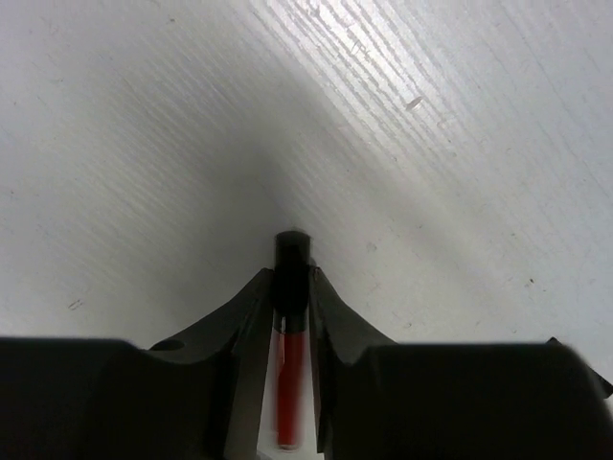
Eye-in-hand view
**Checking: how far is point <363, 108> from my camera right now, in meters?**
I'd estimate 0.127 m.

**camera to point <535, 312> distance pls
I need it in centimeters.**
Somewhere near 16.1 cm.

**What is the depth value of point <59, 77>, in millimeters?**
Somewhere near 120 mm.

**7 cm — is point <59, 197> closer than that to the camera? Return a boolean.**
False

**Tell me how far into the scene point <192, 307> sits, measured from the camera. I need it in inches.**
6.0 in from the camera.

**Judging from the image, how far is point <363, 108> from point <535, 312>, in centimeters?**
The distance is about 11.5 cm.

